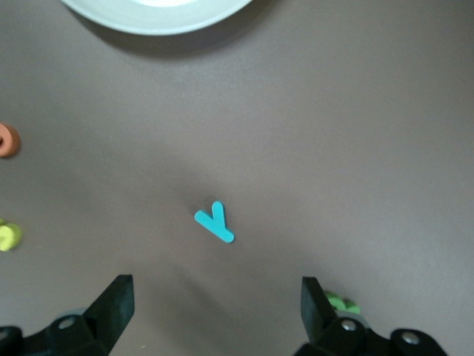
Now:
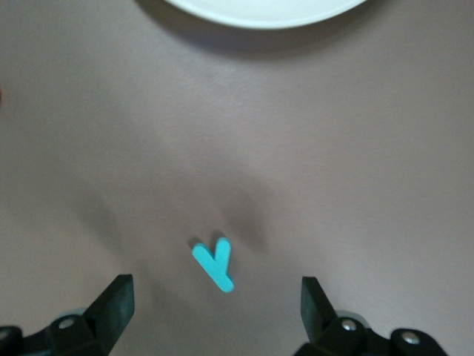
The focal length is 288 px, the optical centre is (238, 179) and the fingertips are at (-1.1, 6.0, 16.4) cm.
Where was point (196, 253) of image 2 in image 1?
[197, 218]
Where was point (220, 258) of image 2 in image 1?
[217, 218]
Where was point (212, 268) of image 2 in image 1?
[213, 226]
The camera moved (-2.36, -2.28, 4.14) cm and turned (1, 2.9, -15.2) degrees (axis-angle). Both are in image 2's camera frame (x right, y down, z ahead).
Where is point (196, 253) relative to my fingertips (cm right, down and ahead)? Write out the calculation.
In image 1: (197, 218)
Lens distortion: small
Corrected for the turn = (197, 218) rotated by (-1, -2.9, 15.2) degrees = (172, 209)
Disparity in y = 209 - 253 = -44 px
Pixels from centre = 209 - 179 = 30 px
Depth = (focal length * move down - pixels from centre * move ahead) / disparity = (288 * (-2.28) - 30 * 4.14) / (-44) = (-656.64 - 124.2) / (-44) = -780.84 / (-44) = 17.7 cm
Right of the camera = (x - centre x) * depth / focal length = (196 - 238) * 17.7 / 288 = -2.6 cm
Down from the camera = (y - centre y) * depth / focal length = (253 - 179) * 17.7 / 288 = 4.5 cm
From the fingertips = (right, down, depth) - fingertips = (-2.6, 4.5, 17.7) - (-1.1, 6.0, 16.4) = (-1.5, -1.5, 1.3) cm
Would closing now pinch that exact spot? no
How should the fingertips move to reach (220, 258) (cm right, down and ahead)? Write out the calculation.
In image 1: (217, 218)
Lens distortion: small
Corrected for the turn = (217, 218) rotated by (-1, -2.9, 15.2) degrees = (192, 214)
Disparity in y = 214 - 258 = -44 px
Pixels from centre = 214 - 179 = 35 px
Depth = (focal length * move down - pixels from centre * move ahead) / disparity = (288 * (-2.28) - 35 * 4.14) / (-44) = (-656.64 - 144.9) / (-44) = -801.54 / (-44) = 18.2 cm
Right of the camera = (x - centre x) * depth / focal length = (220 - 238) * 18.2 / 288 = -1.1 cm
Down from the camera = (y - centre y) * depth / focal length = (258 - 179) * 18.2 / 288 = 5.0 cm
From the fingertips = (right, down, depth) - fingertips = (-1.1, 5.0, 18.2) - (-1.1, 6.0, 16.4) = (0.0, -1.0, 1.8) cm
Would closing now pinch that exact spot? no
